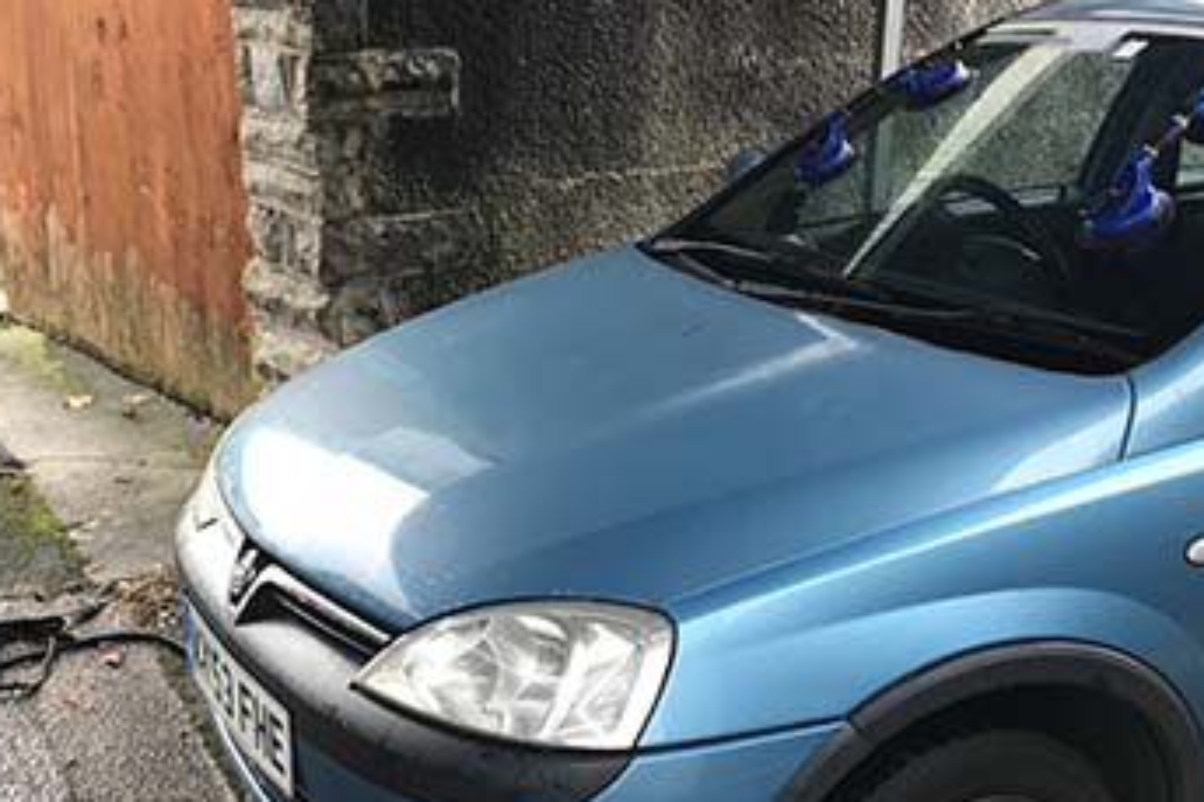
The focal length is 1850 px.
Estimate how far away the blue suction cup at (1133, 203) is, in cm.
310.9
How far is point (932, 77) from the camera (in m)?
3.86
